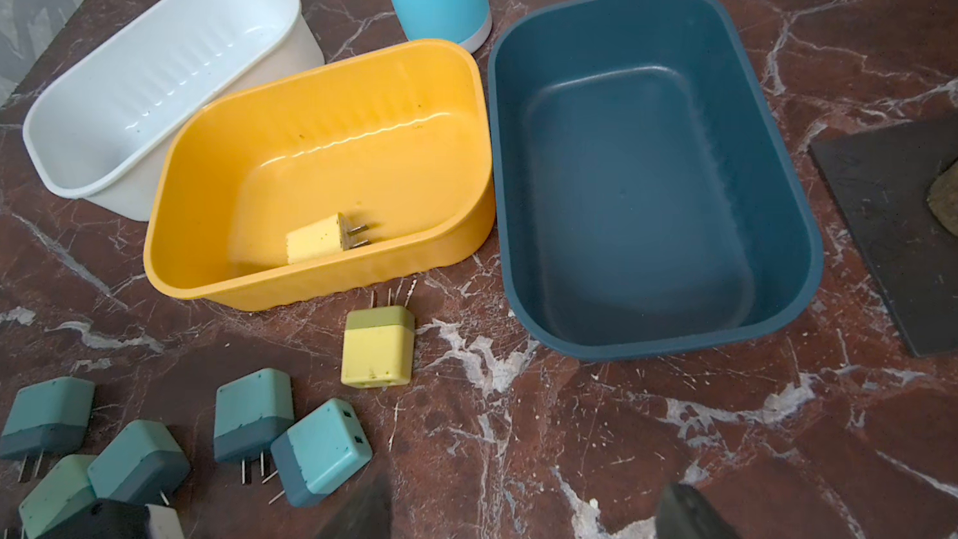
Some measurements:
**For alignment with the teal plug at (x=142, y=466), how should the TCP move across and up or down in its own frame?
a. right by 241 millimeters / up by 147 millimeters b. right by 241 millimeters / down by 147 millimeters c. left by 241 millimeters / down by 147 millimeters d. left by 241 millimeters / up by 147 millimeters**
c

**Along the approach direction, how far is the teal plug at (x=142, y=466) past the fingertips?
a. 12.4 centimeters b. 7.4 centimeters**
a

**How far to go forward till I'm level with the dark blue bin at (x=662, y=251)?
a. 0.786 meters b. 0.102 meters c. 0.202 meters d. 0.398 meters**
c

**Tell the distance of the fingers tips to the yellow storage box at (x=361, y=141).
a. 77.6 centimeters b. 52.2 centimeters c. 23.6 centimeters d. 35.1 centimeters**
d

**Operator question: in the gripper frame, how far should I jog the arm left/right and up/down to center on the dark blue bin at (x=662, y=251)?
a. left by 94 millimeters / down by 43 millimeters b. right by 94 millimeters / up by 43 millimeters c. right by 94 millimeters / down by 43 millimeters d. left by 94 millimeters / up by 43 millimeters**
c

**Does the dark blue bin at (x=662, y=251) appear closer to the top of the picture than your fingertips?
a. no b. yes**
b

